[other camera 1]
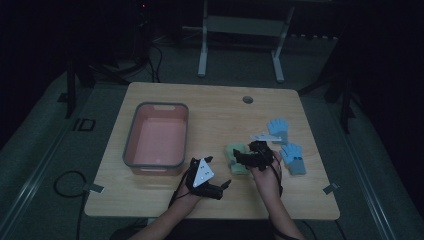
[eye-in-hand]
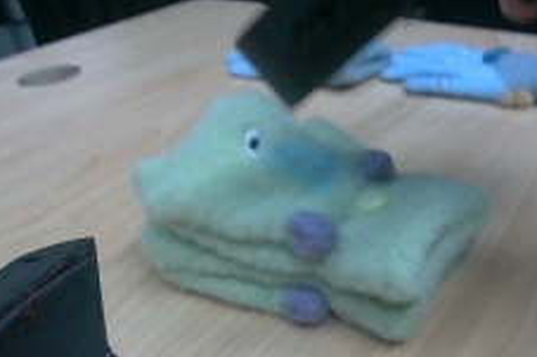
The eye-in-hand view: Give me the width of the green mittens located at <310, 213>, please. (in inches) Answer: approximately 3.0 in
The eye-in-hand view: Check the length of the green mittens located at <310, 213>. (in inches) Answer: approximately 4.3 in
